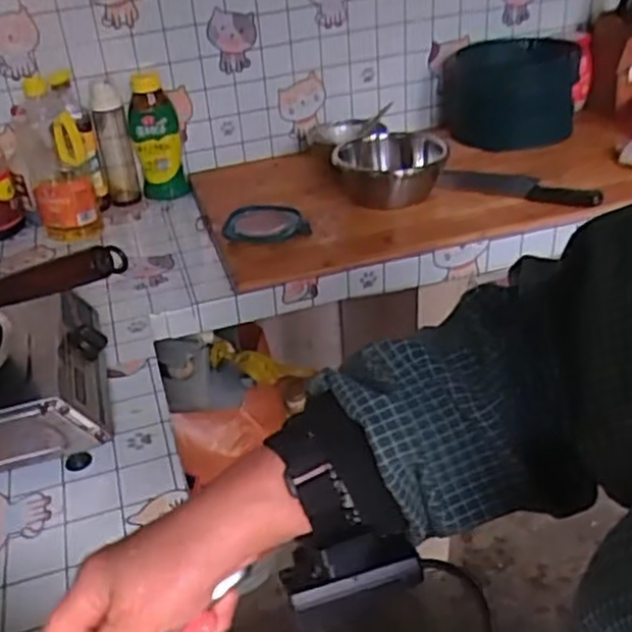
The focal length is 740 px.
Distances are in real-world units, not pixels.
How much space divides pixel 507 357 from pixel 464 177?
3.295ft

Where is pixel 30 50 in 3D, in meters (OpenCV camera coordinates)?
(-0.524, -0.486, 1.320)

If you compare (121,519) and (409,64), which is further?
(409,64)

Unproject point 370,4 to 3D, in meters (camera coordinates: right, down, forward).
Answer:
(0.103, -0.602, 1.434)

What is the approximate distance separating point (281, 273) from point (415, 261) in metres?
0.215

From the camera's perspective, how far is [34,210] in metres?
1.370

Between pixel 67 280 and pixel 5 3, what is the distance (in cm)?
86.6

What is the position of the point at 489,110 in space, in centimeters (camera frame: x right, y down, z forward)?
(33.6, -40.1, 146.2)

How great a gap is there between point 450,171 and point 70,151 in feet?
2.258

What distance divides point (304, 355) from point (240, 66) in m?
0.672

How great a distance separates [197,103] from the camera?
1430 millimetres

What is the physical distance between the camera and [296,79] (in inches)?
57.48

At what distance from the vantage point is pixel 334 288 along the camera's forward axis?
114.8 cm

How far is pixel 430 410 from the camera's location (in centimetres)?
38.0

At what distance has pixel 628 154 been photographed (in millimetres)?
1313

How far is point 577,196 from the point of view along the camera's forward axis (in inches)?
47.85

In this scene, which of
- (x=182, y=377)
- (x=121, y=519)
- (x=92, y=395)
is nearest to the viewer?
(x=121, y=519)

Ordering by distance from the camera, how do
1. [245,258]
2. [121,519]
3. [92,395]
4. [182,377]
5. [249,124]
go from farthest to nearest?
[249,124]
[182,377]
[245,258]
[92,395]
[121,519]

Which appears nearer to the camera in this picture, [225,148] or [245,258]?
[245,258]

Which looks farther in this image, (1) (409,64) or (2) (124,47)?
(1) (409,64)

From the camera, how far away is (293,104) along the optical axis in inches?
58.61

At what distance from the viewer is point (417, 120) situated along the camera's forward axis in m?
1.556

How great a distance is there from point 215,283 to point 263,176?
33.0 cm
